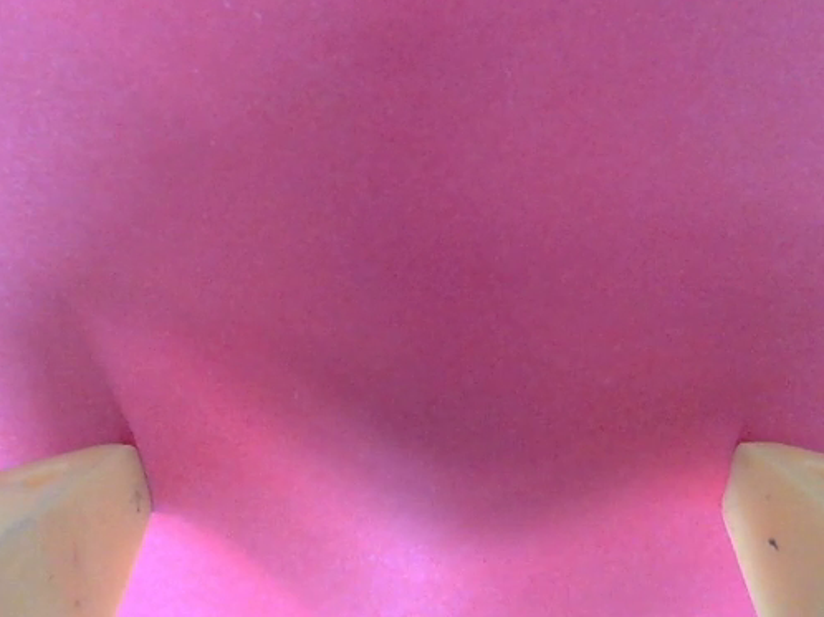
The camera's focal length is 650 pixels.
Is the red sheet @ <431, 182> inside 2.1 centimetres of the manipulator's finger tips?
nope
